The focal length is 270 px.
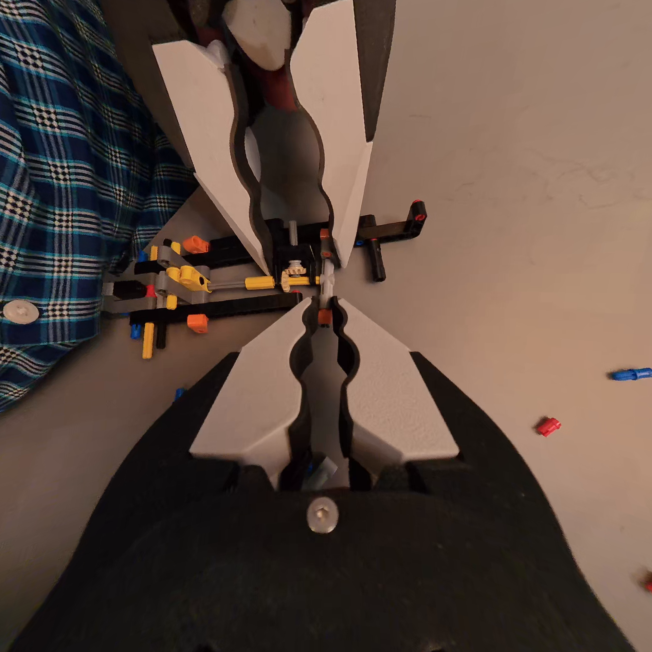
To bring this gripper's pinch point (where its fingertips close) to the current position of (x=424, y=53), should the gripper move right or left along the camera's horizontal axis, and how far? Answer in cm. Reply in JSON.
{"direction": "right", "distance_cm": 6.8}

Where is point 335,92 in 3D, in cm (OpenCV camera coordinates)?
(0.4, -8.8, 10.3)

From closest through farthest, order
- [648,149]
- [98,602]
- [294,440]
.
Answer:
[98,602]
[294,440]
[648,149]

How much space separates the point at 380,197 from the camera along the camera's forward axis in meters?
0.175

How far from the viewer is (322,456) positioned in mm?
150

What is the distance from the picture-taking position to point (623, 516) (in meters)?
0.134

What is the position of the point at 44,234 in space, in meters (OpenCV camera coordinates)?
(-0.123, -0.040, 0.119)

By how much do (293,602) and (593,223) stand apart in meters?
0.225

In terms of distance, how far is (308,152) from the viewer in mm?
184

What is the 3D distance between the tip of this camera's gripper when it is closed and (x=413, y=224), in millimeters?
65

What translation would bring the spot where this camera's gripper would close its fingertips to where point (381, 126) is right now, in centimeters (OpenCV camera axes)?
(3.6, -11.9, 3.1)

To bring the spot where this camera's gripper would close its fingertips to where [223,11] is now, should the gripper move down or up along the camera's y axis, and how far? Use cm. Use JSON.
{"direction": "up", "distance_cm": 10.0}

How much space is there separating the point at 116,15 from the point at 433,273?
0.169 m

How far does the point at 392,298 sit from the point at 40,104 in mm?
180

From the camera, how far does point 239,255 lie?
0.167 metres

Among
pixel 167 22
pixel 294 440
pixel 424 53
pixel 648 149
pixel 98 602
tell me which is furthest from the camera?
pixel 424 53

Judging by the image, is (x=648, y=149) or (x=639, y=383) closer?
(x=639, y=383)

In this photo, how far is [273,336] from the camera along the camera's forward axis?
101mm

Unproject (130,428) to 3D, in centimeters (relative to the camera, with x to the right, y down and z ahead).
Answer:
(-11.5, 6.0, 16.2)

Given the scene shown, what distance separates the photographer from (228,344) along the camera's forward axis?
166 millimetres

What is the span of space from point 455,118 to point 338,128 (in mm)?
120

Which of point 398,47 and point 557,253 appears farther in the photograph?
point 398,47

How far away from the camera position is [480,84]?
0.182 m

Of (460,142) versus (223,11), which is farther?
(460,142)

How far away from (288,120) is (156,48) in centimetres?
10.8

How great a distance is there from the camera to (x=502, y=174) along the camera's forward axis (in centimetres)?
17.0

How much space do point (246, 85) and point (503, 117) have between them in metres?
0.163
